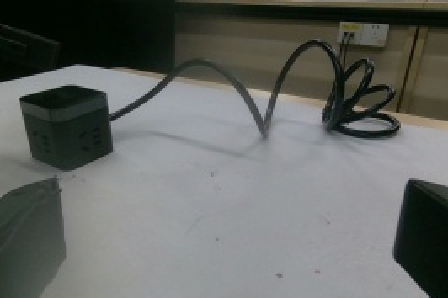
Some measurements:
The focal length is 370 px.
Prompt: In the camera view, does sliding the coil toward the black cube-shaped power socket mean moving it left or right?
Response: left

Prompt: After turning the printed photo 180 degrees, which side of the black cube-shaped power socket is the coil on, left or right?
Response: left

